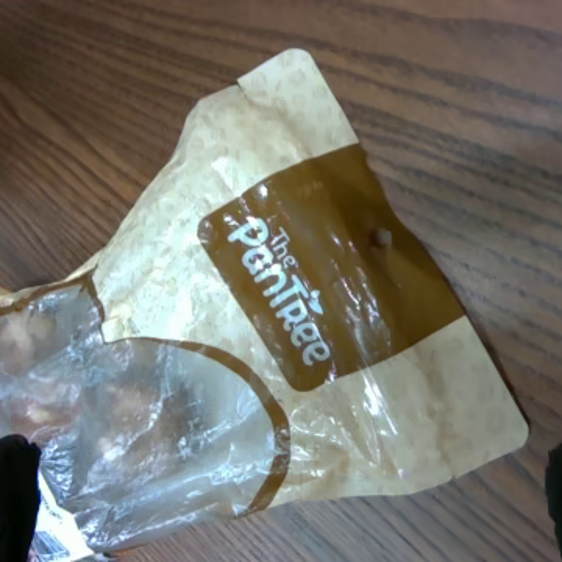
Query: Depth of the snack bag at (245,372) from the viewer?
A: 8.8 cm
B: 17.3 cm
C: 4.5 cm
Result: B: 17.3 cm
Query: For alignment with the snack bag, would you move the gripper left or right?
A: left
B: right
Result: A: left
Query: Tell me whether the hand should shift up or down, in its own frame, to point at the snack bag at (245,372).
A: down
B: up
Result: A: down
